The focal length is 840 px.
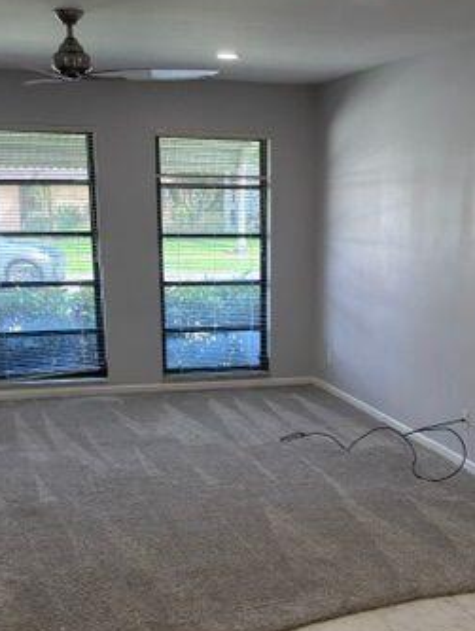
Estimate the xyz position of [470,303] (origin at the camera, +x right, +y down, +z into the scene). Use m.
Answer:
(1.34, -0.07, 4.80)

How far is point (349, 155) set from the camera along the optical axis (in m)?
6.46

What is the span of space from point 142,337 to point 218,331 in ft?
2.17

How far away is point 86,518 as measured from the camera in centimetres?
411

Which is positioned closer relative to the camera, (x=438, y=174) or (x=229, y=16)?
(x=229, y=16)

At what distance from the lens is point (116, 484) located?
4619 millimetres

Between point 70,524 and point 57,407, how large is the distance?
2.49 m

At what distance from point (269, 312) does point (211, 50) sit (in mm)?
2539

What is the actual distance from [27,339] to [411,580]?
4.30m

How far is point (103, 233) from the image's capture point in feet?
22.3

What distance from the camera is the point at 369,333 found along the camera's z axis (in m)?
6.16

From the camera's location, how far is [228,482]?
4.63 m

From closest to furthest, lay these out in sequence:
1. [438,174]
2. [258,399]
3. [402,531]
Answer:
[402,531], [438,174], [258,399]

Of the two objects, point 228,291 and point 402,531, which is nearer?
point 402,531

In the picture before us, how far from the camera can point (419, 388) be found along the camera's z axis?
5.42 m

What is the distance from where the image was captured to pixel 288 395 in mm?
6848

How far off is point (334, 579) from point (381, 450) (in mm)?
1990

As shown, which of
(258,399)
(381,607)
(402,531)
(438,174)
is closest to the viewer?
(381,607)

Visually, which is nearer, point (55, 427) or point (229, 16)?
point (229, 16)

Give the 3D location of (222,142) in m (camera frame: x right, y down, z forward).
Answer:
(-0.11, -1.38, 7.07)

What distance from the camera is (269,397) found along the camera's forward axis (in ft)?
22.2

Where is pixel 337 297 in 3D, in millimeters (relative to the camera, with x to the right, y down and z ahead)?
(804, -137, 6753)

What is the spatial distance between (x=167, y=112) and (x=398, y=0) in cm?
320
